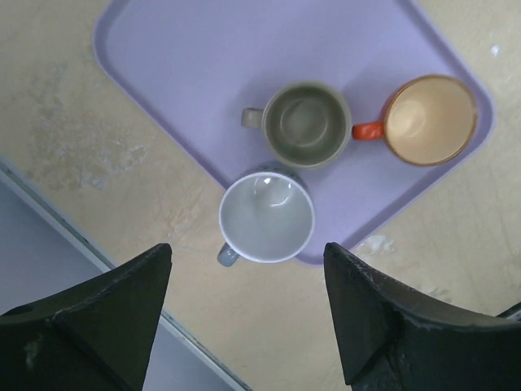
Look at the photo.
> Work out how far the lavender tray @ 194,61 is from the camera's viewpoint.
0.281 m
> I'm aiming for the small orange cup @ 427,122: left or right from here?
right
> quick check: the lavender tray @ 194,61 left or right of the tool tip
left
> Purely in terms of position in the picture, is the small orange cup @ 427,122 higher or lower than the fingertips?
higher
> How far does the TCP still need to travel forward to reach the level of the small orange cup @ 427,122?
0.113 m
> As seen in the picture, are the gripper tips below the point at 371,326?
no
